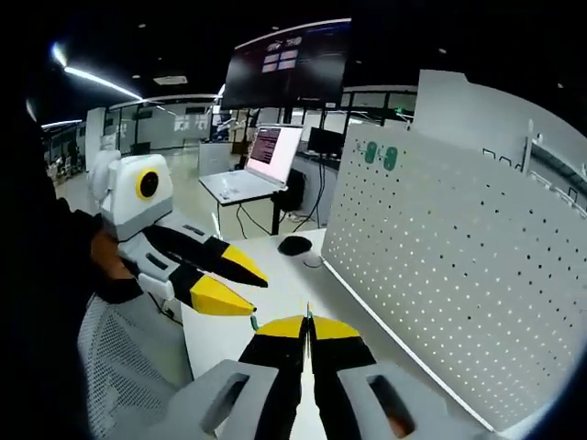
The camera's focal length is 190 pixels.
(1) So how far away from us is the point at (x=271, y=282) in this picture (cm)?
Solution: In this image, the depth of the point at (x=271, y=282) is roughly 43.6 centimetres.
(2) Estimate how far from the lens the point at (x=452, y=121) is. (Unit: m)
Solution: The z-distance from the camera to the point at (x=452, y=121) is 1.775 metres.
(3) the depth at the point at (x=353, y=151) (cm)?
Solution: The camera is separated from the point at (x=353, y=151) by 39.6 centimetres.
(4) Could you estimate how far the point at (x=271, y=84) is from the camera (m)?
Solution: The point at (x=271, y=84) has a depth from the camera of 0.561 metres.
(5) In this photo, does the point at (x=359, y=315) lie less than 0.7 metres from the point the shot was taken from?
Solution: yes
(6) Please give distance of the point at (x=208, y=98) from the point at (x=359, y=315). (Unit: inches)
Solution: The distance from the point at (x=208, y=98) to the point at (x=359, y=315) is 253.7 inches.
